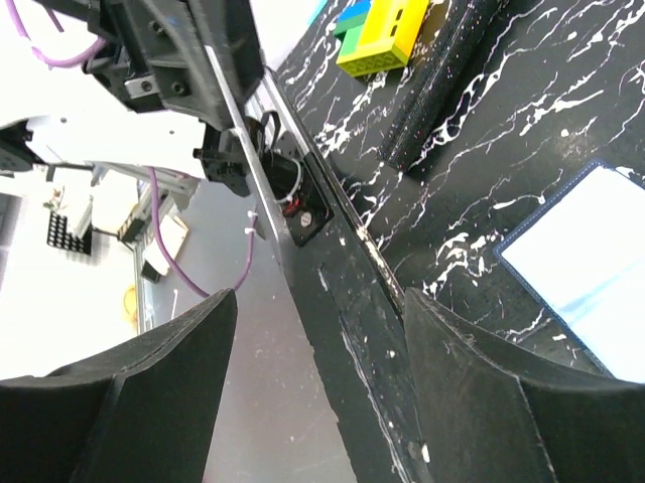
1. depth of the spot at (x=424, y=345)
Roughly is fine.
119 millimeters
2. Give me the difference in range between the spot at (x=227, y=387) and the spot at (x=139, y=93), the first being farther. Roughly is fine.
251 millimeters
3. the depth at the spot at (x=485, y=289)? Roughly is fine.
334 millimeters
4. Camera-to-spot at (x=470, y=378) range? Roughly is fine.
83 millimeters
